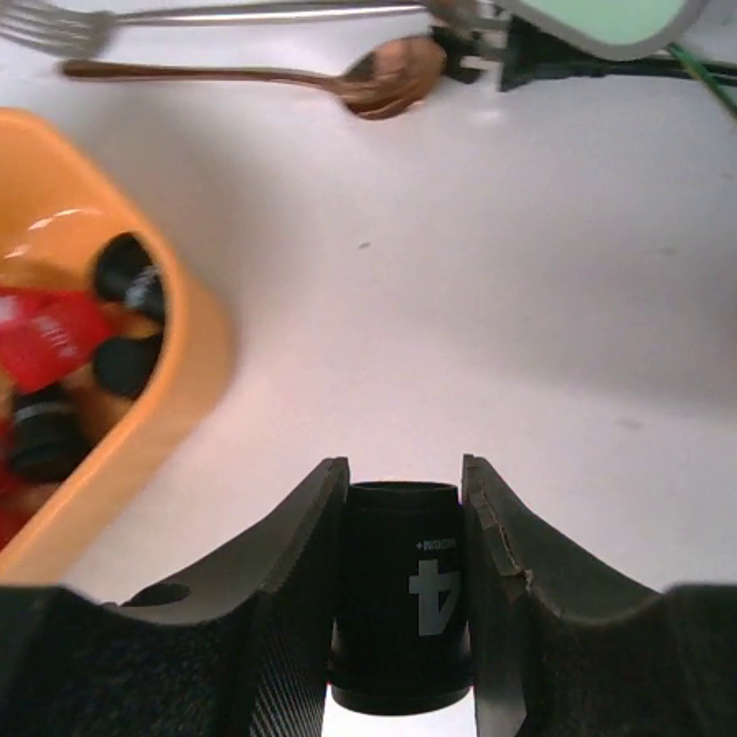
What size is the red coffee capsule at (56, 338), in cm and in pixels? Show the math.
Physical size ≈ 4.5 cm
Edge pixels: (8, 374), (98, 309)
Size in the image = √((98 - 8)² + (374 - 309)²) = 111 px
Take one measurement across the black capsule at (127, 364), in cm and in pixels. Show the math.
Physical size ≈ 2.3 cm
Edge pixels: (127, 338), (127, 398)
Size in the image = 398 - 338 = 60 px
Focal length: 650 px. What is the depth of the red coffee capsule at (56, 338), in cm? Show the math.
Depth = focal length · physical size / size in the image = 650 · 4.5 / 111 = 26.4 cm
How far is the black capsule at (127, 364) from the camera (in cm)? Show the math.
Depth = focal length · physical size / size in the image = 650 · 2.3 / 60 = 24.9 cm
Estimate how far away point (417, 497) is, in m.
0.125
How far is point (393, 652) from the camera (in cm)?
11.8
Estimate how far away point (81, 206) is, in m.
0.310
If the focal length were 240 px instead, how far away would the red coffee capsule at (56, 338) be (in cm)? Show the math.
Depth = focal length · physical size / size in the image = 240 · 4.5 / 111 = 9.7 cm
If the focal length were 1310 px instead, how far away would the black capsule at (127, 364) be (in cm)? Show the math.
Depth = focal length · physical size / size in the image = 1310 · 2.3 / 60 = 50.2 cm
